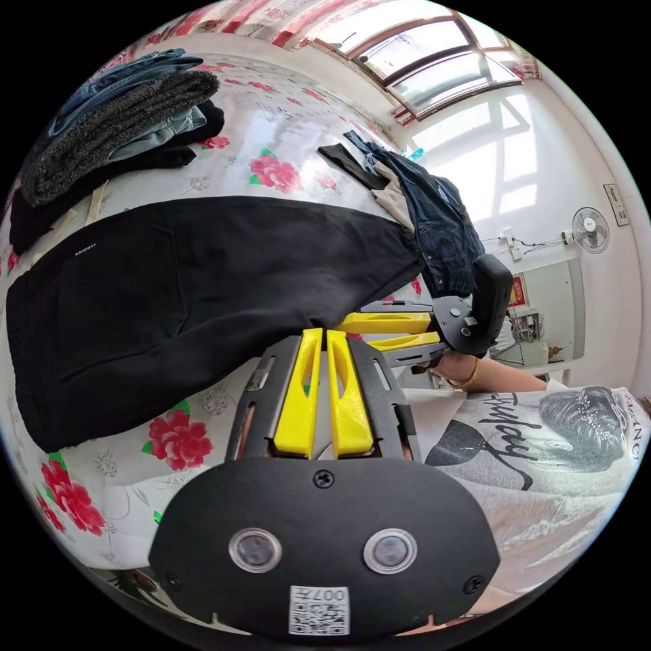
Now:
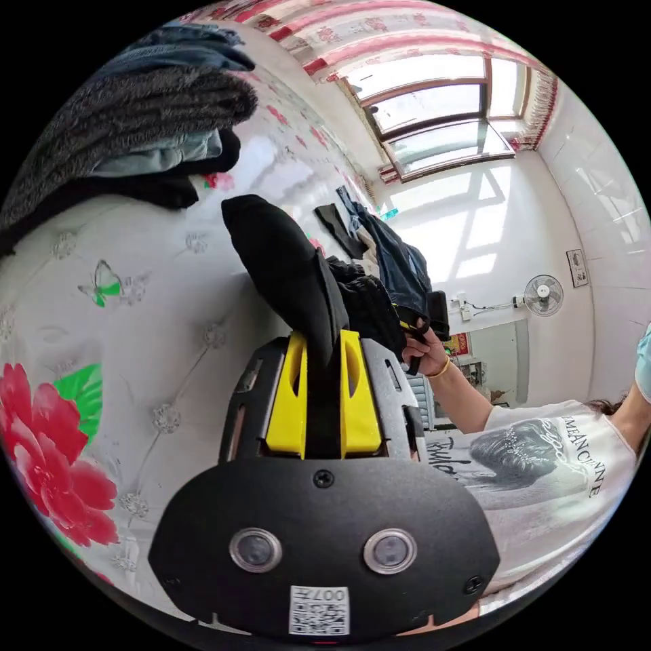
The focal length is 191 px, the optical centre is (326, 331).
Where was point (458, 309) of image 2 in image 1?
[506, 247]
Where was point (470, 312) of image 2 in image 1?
[520, 250]
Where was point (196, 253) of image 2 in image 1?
[200, 191]
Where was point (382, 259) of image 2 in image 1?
[406, 189]
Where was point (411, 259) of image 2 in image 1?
[440, 188]
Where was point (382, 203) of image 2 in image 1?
[406, 145]
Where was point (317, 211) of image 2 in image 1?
[320, 150]
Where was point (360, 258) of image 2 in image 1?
[381, 188]
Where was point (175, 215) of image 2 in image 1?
[179, 171]
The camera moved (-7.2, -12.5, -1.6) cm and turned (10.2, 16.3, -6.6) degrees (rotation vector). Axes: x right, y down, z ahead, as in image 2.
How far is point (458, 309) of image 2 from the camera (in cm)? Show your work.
In image 1: (506, 247)
Lens distortion: too large to triangulate
Depth by eye ~ 203.0 cm
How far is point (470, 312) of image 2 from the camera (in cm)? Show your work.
In image 1: (520, 250)
Lens distortion: too large to triangulate
Depth by eye ~ 194.7 cm
